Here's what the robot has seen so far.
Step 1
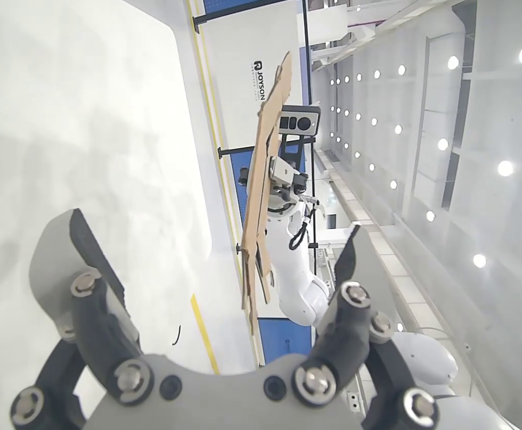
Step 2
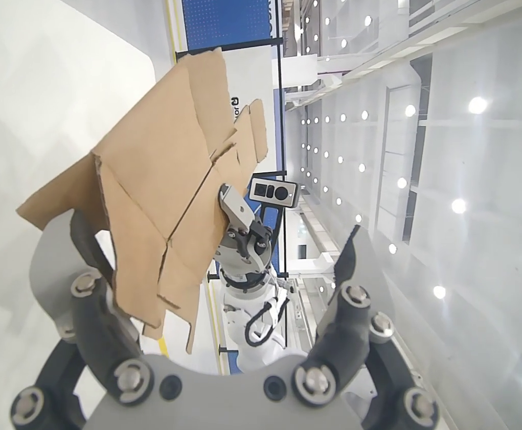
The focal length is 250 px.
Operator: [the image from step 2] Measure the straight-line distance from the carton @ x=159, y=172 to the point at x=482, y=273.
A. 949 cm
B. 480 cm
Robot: B.
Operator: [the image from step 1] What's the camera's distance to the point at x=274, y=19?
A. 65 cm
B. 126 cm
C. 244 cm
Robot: C.
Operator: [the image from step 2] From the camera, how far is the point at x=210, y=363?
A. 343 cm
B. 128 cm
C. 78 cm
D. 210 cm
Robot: A.
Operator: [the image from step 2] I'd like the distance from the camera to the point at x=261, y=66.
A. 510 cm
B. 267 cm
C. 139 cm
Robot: B.
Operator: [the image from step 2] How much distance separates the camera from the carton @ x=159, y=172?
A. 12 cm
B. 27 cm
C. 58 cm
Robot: A.
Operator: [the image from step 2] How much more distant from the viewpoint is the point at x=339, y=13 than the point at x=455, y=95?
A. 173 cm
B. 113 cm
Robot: A.
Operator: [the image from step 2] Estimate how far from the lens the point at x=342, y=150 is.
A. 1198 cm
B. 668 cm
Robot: B.
